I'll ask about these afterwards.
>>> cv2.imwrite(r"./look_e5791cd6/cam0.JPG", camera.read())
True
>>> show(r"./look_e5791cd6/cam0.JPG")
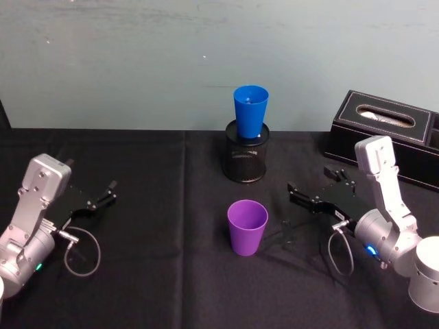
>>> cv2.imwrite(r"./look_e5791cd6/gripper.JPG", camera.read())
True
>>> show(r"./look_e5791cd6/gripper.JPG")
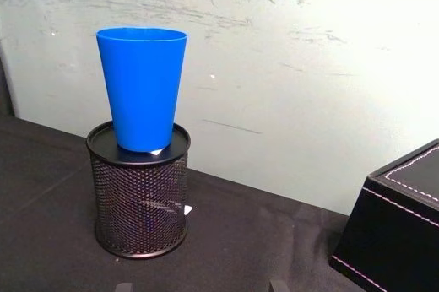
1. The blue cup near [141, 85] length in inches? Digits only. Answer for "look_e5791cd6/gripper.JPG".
3.8
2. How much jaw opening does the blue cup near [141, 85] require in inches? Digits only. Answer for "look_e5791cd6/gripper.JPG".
2.0
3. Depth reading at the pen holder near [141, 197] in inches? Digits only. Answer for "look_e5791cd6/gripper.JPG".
10.0
